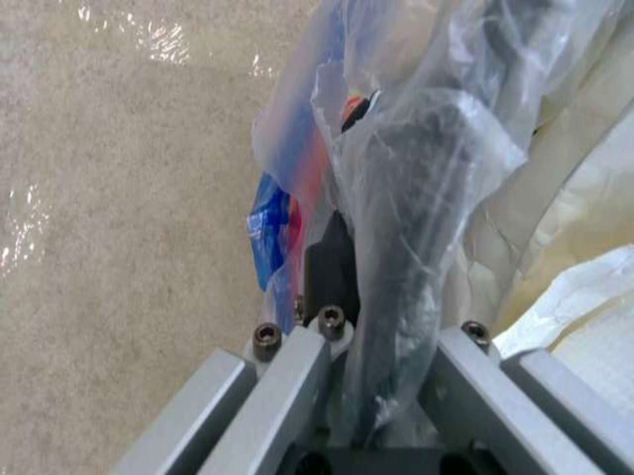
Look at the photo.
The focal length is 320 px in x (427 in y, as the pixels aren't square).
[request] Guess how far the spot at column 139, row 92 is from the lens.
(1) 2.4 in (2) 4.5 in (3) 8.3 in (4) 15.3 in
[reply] 4
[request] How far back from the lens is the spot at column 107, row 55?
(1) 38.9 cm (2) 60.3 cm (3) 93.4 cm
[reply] 1
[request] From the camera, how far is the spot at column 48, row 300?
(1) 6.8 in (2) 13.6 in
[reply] 2
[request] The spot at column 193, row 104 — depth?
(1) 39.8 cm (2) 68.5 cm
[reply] 1
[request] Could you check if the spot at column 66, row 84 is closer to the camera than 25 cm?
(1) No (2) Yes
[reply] 1
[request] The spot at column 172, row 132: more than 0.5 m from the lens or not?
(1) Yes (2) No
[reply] 2
